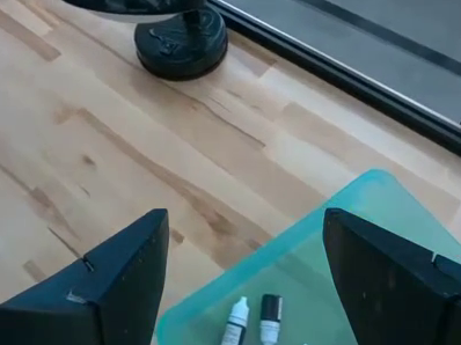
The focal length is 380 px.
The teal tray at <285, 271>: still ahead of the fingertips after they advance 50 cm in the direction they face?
no

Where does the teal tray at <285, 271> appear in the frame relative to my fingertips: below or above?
In the frame, the teal tray at <285, 271> is below the fingertips.

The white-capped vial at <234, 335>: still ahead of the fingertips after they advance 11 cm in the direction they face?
yes

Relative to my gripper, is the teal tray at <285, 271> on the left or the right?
Confirmed: right.

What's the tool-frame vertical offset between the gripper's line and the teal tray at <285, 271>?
Offset is 17.8 cm down.

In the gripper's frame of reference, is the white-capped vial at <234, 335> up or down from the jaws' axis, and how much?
Moving 20.9 cm down aligns it.

